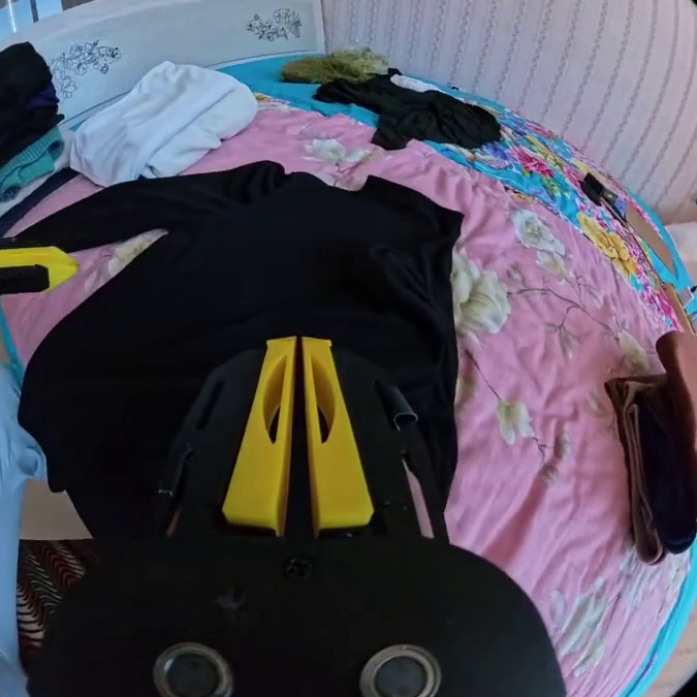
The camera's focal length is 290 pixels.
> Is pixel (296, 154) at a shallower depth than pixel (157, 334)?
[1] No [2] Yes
[1]
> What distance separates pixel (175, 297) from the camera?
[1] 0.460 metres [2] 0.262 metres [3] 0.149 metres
[2]
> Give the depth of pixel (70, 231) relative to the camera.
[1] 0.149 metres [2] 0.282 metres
[2]
